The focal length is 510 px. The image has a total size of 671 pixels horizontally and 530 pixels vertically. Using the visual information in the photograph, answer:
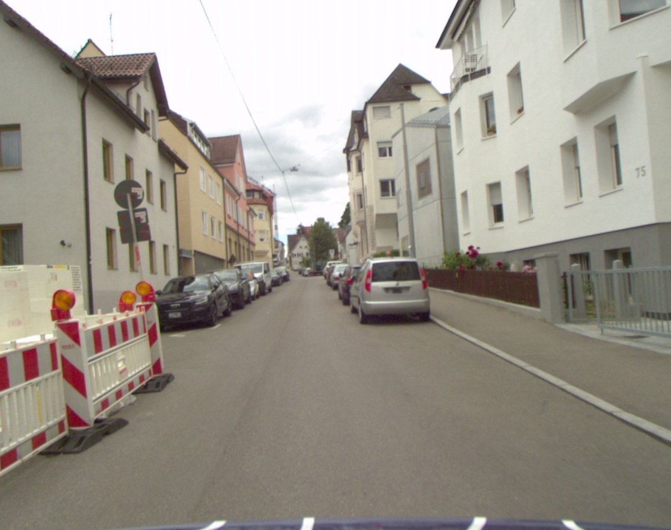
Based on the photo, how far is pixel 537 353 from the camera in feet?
26.7

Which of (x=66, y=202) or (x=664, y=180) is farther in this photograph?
(x=66, y=202)

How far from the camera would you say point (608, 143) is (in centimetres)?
1174

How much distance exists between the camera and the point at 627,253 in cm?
1150

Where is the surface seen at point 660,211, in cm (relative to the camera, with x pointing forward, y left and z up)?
(987, -608, 101)

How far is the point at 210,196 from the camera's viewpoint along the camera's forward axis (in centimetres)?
3314

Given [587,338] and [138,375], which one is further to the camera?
[587,338]

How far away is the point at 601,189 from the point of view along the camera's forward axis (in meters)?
11.7

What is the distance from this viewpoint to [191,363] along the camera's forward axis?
917 cm

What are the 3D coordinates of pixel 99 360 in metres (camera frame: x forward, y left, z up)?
(5.29, 2.53, -1.02)

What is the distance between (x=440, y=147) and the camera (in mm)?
26894

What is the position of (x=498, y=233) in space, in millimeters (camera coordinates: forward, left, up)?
(17839, -5585, 1073)

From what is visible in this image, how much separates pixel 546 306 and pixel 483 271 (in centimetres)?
682

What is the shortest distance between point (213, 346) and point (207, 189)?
2280 cm

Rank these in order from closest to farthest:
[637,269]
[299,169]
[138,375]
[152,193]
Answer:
[138,375]
[637,269]
[152,193]
[299,169]

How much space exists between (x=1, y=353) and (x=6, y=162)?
41.2 feet

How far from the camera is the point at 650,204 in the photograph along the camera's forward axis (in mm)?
10019

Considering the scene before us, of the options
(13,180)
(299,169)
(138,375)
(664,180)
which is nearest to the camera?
(138,375)

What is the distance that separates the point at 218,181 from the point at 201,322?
24190mm

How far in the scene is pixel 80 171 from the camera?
14157 millimetres

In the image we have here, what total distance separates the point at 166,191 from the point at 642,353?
19.9 meters

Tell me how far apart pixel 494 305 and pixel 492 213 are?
18.5 feet

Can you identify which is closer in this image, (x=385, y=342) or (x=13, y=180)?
(x=385, y=342)
